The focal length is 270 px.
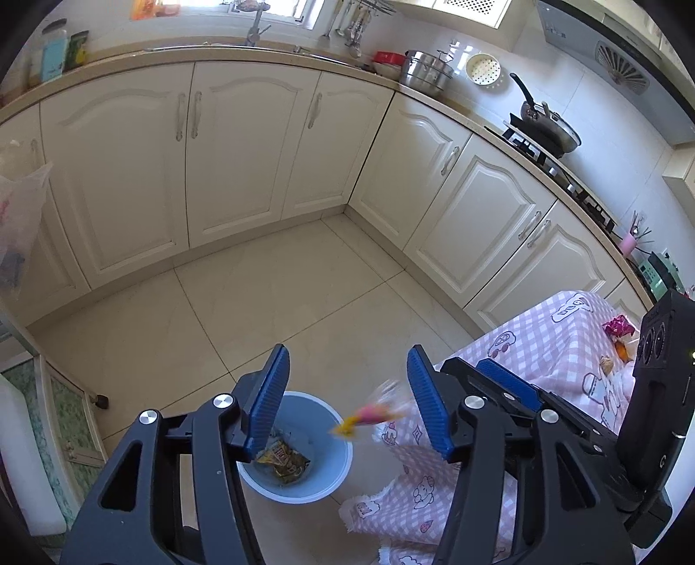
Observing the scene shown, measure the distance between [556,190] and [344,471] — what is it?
103.3 cm

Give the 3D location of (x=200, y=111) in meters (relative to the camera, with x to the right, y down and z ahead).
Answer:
(-0.392, -0.458, 0.530)

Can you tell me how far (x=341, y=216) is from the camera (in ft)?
4.74

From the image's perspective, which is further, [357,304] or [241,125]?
[357,304]

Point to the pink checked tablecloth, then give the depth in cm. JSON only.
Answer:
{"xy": [543, 348], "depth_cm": 29.6}

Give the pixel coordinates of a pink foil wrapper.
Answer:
[617, 325]

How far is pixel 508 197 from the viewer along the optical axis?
82.8cm

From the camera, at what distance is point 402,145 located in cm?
105.5

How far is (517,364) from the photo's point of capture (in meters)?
0.33

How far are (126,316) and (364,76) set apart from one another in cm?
121.7

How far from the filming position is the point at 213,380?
2.267 feet

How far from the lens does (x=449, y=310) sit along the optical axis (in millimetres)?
1214

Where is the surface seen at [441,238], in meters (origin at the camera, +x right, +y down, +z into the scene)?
(0.406, -0.192, 1.108)

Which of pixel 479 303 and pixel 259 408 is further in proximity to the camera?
pixel 479 303

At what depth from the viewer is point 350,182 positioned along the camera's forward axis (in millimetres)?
1290

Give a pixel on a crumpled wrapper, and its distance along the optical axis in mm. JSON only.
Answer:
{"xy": [282, 461], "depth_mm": 571}

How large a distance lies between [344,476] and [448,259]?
3.145 ft

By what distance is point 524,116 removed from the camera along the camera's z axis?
799 millimetres

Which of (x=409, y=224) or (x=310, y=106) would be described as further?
(x=409, y=224)

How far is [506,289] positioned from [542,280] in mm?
169
